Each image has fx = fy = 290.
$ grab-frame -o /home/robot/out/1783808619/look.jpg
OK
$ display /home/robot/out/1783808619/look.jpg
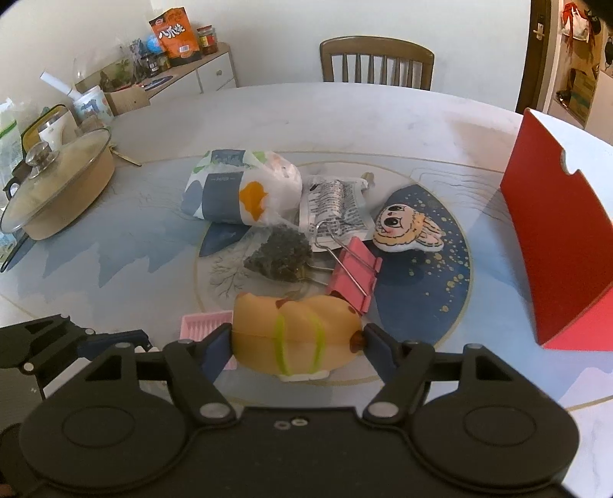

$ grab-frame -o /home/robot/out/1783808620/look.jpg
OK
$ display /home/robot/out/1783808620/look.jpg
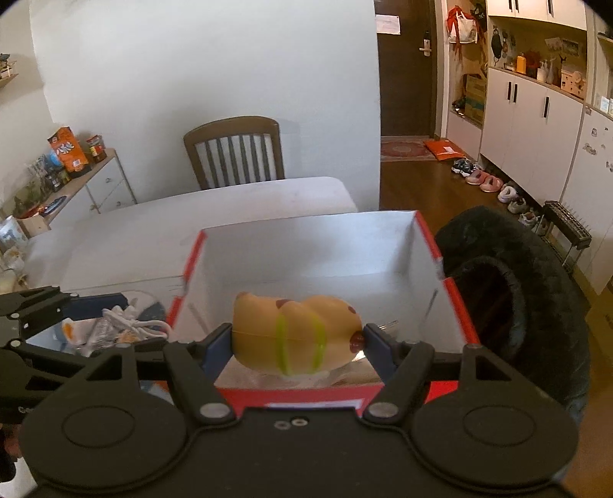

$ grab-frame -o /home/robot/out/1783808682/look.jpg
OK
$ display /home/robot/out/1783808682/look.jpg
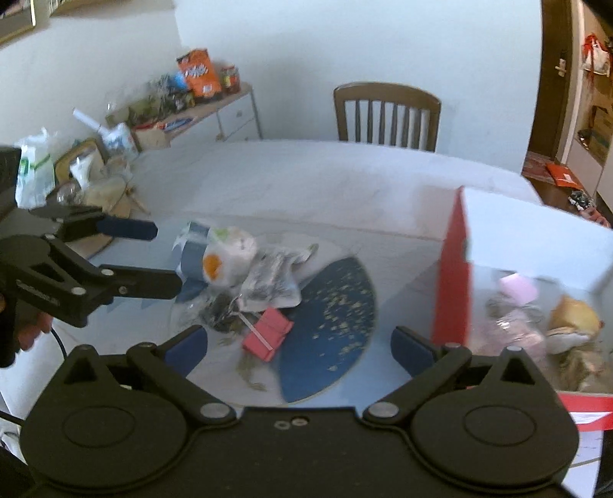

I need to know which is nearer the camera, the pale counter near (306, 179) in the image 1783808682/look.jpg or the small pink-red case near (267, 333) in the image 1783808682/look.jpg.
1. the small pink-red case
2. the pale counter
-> 1.
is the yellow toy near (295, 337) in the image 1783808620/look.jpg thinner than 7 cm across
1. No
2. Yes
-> 2.
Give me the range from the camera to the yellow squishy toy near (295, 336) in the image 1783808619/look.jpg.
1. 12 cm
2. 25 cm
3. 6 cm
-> 1.
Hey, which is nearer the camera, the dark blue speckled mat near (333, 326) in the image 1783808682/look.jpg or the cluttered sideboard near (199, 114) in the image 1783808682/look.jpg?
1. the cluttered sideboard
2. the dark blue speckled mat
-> 2.
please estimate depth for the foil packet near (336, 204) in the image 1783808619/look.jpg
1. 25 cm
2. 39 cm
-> 1.
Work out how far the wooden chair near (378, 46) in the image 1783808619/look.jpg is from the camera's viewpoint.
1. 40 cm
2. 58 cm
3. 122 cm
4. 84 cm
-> 4.
